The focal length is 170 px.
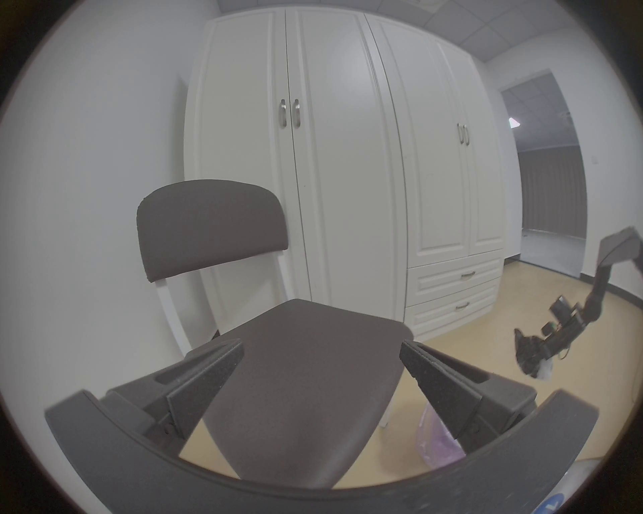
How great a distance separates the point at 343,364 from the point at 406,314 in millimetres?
581

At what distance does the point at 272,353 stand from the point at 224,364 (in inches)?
10.64

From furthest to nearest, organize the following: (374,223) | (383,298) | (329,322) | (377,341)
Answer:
(383,298) > (374,223) > (329,322) > (377,341)

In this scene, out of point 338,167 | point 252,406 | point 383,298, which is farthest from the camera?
point 383,298

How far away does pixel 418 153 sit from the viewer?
56.8 centimetres

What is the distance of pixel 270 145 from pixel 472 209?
3.034 feet

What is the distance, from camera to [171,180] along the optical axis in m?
0.631

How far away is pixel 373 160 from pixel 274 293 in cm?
60.0

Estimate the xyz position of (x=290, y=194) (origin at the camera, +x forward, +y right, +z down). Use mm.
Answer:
(545, -100, -207)

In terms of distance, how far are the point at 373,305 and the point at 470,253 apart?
1.915 feet

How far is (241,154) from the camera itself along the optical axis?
492mm

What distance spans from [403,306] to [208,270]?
79.6 centimetres

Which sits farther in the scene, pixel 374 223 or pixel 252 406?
pixel 374 223

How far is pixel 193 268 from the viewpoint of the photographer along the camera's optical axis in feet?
1.066

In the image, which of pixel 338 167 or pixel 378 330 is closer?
pixel 378 330

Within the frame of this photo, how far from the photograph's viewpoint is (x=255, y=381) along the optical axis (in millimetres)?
232

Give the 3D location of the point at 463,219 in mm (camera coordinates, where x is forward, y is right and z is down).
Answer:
(661, 671, -179)

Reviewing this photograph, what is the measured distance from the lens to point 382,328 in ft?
1.119

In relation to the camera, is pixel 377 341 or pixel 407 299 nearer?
pixel 377 341

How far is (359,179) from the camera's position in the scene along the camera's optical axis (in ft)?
1.851

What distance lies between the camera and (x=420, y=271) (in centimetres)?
67.7

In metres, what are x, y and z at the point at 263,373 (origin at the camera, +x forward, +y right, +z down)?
(0.251, -0.097, 0.197)

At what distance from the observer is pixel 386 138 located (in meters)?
0.541
